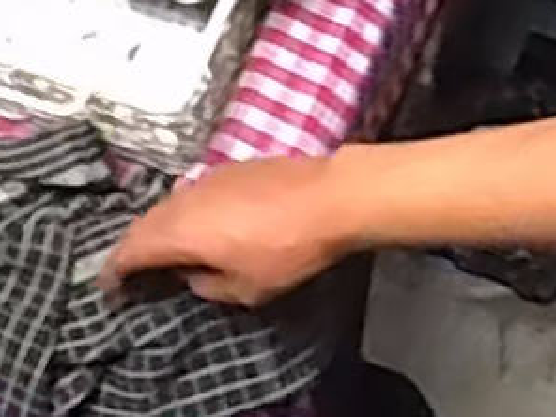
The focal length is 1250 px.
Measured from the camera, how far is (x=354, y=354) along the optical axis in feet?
5.13

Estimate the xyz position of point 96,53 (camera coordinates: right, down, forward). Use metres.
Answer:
(-0.125, -0.107, 0.854)

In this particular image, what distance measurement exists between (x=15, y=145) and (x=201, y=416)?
20.2 centimetres

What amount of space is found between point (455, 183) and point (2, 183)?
314mm

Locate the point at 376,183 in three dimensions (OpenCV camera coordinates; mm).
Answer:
(47, -12, 611)

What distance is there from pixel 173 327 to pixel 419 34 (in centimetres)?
35.0

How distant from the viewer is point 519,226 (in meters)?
0.58

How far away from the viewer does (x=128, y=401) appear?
75.1cm

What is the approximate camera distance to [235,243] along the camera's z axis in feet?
2.16

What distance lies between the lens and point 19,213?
774 mm

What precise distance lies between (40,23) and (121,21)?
0.06 m

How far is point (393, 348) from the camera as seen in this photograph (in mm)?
1574

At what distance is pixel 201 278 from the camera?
0.70 meters

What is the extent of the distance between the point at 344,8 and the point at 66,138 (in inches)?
8.75

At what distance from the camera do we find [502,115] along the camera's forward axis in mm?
1542

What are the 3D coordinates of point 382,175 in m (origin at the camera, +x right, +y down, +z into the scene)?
(0.050, -0.016, 0.612)

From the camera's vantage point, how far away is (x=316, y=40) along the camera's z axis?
0.85m
